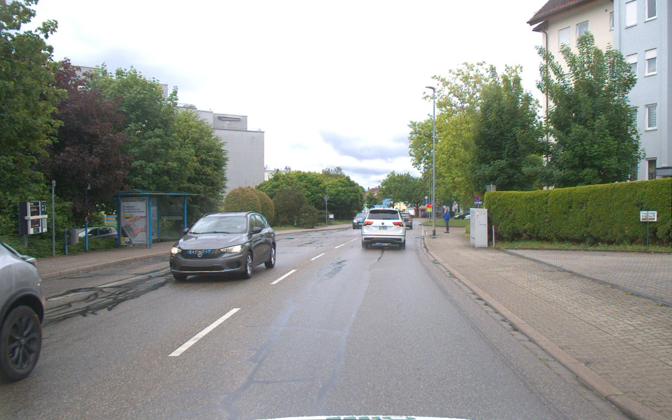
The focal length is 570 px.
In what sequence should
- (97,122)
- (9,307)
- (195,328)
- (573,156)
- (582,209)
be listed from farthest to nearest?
1. (573,156)
2. (97,122)
3. (582,209)
4. (195,328)
5. (9,307)

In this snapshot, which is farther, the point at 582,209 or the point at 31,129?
the point at 582,209

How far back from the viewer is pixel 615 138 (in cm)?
2628

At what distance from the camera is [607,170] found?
26.2m

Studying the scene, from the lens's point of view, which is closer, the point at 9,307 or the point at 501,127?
the point at 9,307

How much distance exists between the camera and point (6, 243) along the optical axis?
5.27m

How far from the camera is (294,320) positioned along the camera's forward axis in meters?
7.95

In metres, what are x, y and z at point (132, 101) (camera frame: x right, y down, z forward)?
(-9.43, -4.52, 25.46)

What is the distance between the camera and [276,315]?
8219mm

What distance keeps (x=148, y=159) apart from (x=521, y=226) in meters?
16.9

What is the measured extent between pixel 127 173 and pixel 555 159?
66.4ft

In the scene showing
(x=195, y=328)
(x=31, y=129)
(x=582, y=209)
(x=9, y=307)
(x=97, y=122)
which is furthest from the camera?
(x=97, y=122)

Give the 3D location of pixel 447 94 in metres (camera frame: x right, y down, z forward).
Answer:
(12.25, -12.36, 65.48)

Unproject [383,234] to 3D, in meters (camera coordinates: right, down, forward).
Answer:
(1.66, 1.05, 22.34)

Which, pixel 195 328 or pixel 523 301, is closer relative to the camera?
pixel 195 328

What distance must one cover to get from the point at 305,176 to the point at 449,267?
50791 millimetres

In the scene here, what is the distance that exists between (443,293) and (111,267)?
1194 centimetres

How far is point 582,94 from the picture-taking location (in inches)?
1023

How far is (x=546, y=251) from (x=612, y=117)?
10.7 m

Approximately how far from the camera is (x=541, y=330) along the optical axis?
7252 millimetres

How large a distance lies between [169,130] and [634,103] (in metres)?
25.0

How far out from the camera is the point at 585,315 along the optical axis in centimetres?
811

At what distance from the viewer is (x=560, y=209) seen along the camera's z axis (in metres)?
20.0
